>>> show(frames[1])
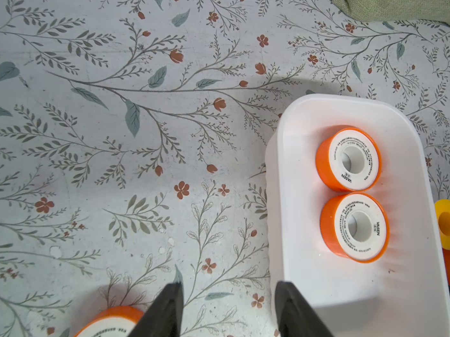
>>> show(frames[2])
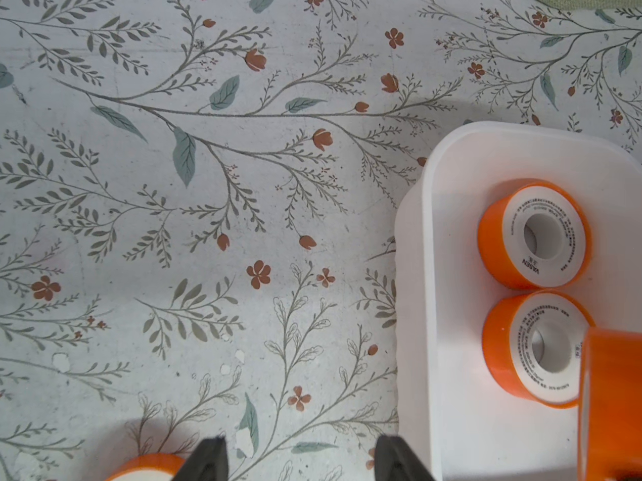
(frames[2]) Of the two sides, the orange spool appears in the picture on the right.
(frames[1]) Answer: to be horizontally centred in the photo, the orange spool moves right.
